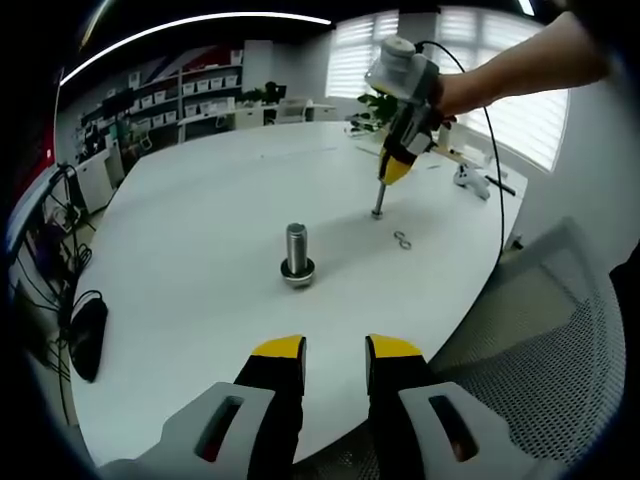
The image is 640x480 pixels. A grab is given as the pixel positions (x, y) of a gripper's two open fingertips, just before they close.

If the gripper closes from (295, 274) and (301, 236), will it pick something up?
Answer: Yes

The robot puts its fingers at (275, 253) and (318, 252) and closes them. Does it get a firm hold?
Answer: Yes

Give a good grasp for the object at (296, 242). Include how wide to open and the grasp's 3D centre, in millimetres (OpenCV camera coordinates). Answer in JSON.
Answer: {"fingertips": [[267, 251], [327, 256]], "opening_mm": 61, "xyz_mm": [-34, 10, 206]}

